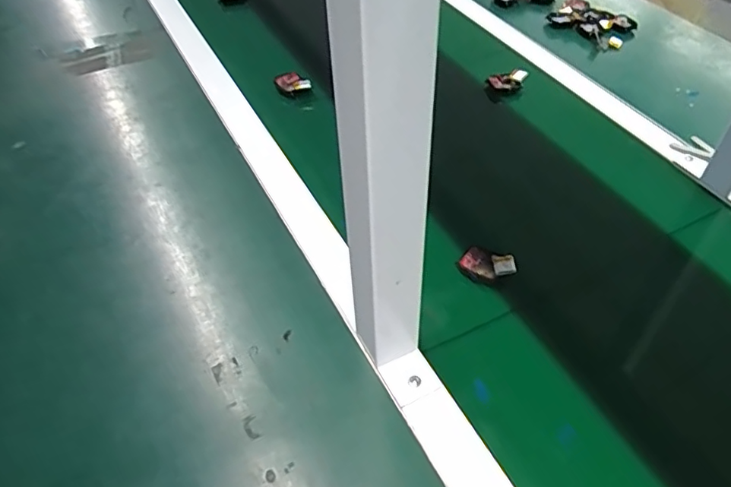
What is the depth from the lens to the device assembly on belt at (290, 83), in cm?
72.3
